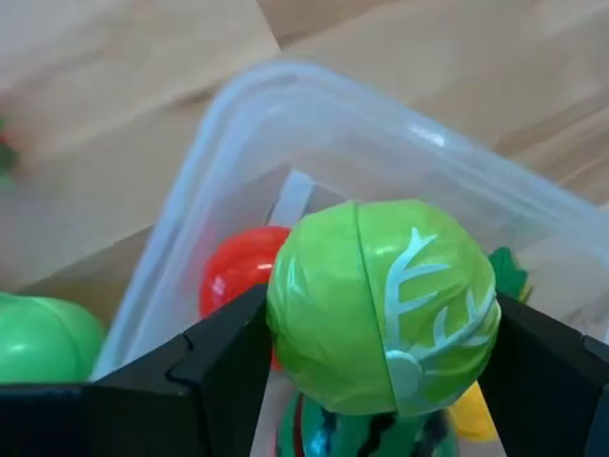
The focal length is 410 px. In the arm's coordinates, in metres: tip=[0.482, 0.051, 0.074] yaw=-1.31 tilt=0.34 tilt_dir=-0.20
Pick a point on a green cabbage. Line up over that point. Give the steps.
Green cabbage: at (383, 305)
Going straight down, the gripper lands at: (377, 303)
Error right in the picture ≈ -0.006 m
Error up in the picture ≈ 0.007 m
Picture right, in the arm's axes = (cos(yaw), sin(yaw)) = (cos(-1.31), sin(-1.31)) = (0.258, -0.966)
Picture up, in the arm's axes = (-sin(yaw), cos(yaw)) = (0.966, 0.258)
Move = error right × picture right + error up × picture up = -0.006 × (0.258, -0.966) + 0.007 × (0.966, 0.258) = (0.005, 0.008) m
Target = tip + move = (0.482, 0.051) + (0.005, 0.008) = (0.487, 0.059) m
Distance to move = √(0.005² + 0.008²) = 0.009 m
Already lined up (within 0.02 m)? 0.009 < 0.02, so yes
